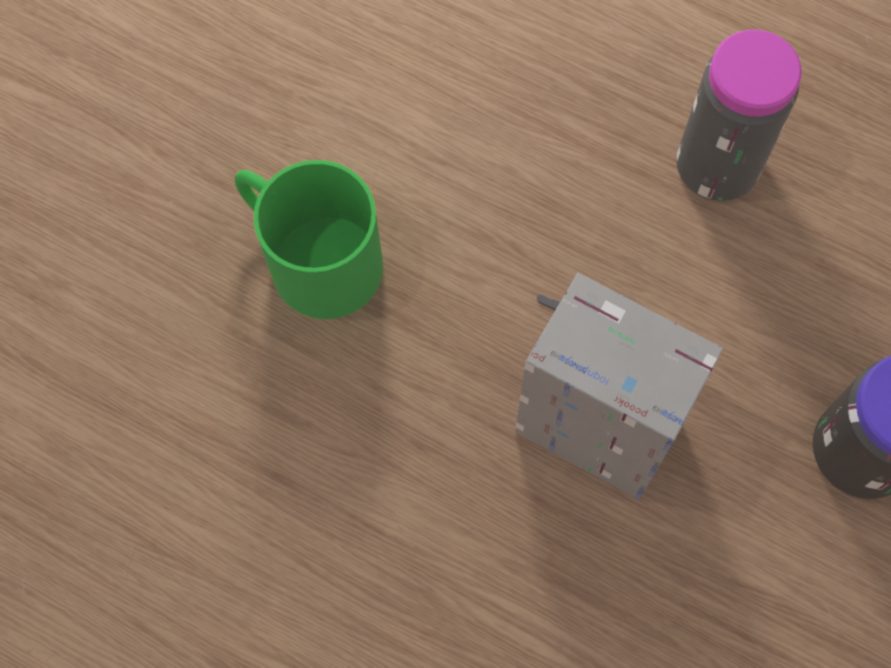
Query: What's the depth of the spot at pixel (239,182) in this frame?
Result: It's 96.9 cm away.
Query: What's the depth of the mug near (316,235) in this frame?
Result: It's 102.7 cm away.
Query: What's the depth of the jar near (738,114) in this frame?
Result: It's 91.3 cm away.
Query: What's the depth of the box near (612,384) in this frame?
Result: It's 81.6 cm away.
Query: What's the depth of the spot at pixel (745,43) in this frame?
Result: It's 91.3 cm away.
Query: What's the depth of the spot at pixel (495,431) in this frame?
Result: It's 98.0 cm away.
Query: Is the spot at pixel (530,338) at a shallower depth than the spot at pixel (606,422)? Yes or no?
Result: No.
